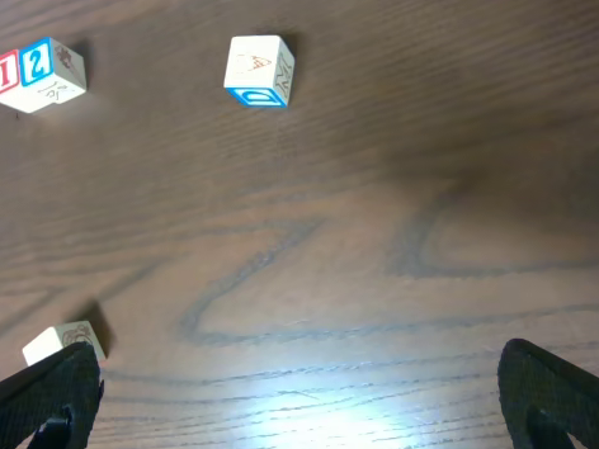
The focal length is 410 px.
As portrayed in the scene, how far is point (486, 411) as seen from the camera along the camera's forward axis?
0.20 m

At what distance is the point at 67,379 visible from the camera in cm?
8.2

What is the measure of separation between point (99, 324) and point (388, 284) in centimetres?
19.5

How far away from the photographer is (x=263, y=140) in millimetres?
253

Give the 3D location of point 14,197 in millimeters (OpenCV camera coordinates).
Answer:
(-220, -21, 312)

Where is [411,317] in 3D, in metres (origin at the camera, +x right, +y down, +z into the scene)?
(0.059, 0.049, 0.217)

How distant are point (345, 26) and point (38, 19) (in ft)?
0.83

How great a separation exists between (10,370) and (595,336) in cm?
36.9

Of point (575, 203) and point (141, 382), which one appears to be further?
point (141, 382)

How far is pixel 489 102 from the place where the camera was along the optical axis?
215 mm

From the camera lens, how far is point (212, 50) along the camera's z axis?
0.886ft

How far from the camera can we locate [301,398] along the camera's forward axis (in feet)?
0.76

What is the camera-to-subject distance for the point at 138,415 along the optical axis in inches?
10.26

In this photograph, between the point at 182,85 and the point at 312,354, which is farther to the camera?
the point at 182,85

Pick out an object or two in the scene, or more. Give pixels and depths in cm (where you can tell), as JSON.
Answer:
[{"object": "white block", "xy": [61, 341]}, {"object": "blue-edged block", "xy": [260, 70], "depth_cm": 22.6}]

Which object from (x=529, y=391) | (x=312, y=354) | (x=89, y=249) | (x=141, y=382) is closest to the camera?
(x=529, y=391)

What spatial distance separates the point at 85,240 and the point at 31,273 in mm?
55

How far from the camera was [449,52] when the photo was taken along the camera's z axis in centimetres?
22.4
